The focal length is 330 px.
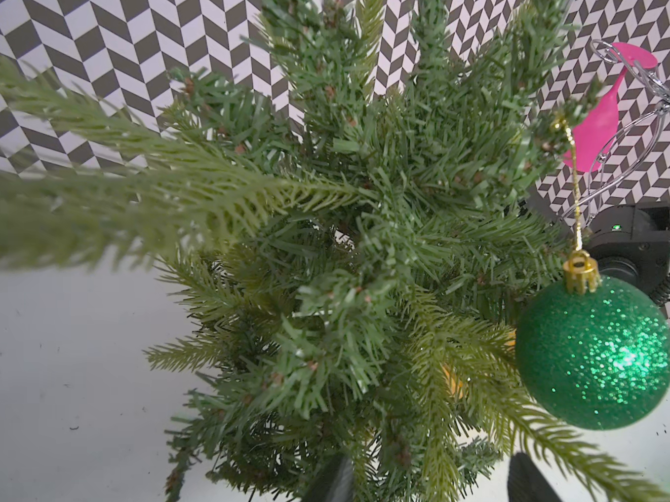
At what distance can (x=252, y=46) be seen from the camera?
486 mm

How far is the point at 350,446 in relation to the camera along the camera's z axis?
0.132 metres

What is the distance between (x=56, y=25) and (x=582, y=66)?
78.4 centimetres

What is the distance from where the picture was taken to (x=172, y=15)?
1.447ft

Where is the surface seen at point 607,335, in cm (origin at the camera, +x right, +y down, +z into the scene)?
(9.9, 2.9, 10.2)

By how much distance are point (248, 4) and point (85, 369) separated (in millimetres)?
433

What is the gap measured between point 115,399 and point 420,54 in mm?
429

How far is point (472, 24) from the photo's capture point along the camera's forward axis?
1.856 ft

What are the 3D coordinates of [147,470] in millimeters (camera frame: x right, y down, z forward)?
(-175, 199, 354)

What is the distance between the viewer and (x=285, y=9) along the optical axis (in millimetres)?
105

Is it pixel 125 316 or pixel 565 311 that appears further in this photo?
pixel 125 316

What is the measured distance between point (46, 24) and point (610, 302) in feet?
1.790

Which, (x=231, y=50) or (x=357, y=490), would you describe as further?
(x=231, y=50)

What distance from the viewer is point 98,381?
1.332 ft

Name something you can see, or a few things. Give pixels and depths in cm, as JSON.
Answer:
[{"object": "green ornament", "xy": [596, 352], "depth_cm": 10.3}]

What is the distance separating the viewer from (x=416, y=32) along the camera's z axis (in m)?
0.126

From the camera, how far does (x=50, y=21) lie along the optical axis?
419 millimetres

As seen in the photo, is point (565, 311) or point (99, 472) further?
point (99, 472)
